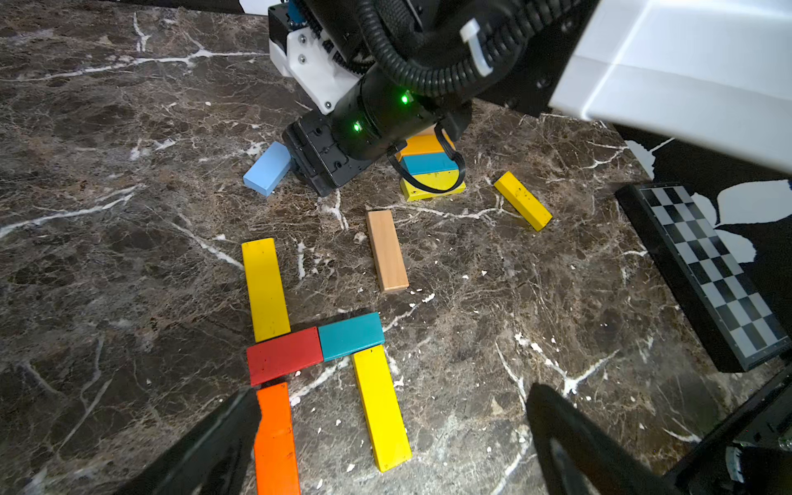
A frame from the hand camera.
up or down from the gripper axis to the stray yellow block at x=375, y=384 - down
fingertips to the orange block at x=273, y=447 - left 4 inches; down 6 inches; forward 2 inches
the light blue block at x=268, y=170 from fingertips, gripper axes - left 5 inches; up 1 inch; forward 10 inches
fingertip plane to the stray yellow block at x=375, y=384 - 4 inches
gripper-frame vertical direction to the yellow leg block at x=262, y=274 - down
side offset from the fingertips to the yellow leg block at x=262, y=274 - left 5 inches
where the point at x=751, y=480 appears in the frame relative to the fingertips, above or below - below
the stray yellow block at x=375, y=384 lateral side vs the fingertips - left
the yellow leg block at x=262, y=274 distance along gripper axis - 6 inches
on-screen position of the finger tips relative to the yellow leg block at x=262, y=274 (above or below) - below
